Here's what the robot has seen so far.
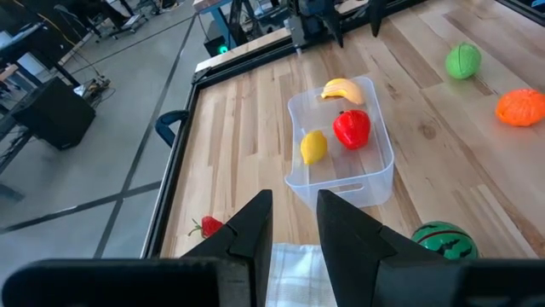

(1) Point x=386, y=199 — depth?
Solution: about 384 mm
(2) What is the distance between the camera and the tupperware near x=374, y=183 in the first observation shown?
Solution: about 345 mm
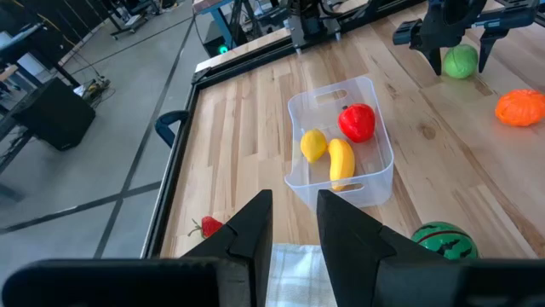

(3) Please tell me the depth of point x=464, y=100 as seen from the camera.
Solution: about 441 mm
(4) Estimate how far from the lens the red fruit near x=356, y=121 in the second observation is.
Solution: about 434 mm
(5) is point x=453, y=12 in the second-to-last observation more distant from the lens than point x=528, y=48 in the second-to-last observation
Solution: yes
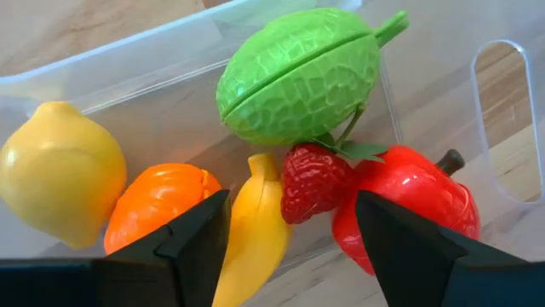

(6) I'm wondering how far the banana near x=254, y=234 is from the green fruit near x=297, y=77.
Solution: about 69 mm
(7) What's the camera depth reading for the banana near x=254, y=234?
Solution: about 121 mm
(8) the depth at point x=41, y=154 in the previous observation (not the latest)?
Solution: about 3600 mm
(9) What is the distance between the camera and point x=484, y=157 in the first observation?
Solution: about 368 mm
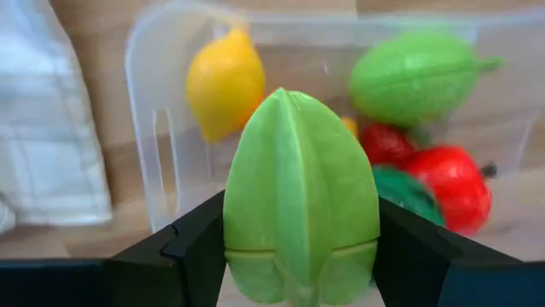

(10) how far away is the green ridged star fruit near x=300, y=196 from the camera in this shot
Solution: about 75 mm
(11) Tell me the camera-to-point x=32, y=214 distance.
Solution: about 186 mm
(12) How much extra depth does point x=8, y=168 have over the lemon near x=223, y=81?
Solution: about 34 mm
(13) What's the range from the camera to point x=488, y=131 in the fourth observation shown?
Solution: about 200 mm
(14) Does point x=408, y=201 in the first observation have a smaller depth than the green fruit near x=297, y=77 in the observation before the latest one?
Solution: no
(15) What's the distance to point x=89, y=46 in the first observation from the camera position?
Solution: about 5816 mm
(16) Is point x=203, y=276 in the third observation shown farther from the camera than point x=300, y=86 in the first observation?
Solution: no
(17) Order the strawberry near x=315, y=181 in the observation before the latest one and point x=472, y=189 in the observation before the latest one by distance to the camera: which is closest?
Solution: the strawberry near x=315, y=181 in the observation before the latest one
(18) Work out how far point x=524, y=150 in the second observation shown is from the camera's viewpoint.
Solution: about 354 mm
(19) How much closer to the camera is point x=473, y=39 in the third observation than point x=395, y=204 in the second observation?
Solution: 225 mm
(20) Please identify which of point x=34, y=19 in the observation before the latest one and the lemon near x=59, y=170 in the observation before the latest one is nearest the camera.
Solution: the lemon near x=59, y=170 in the observation before the latest one
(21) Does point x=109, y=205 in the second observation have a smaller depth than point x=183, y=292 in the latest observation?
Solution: no
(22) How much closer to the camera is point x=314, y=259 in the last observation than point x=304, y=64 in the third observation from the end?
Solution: 629 mm
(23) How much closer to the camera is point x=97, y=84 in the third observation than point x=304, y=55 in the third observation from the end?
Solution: 596 mm
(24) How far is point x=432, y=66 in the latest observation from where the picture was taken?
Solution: about 133 mm
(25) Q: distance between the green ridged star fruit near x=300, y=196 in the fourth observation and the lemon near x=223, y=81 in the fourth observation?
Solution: about 88 mm
